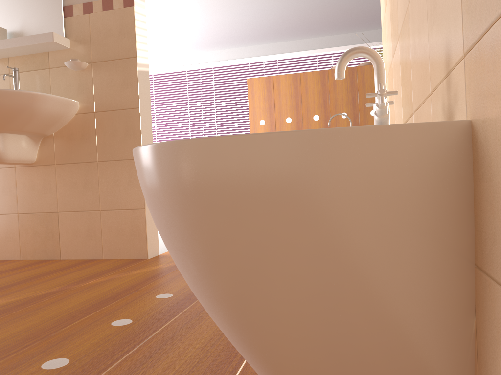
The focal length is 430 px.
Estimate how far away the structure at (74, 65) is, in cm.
232.0
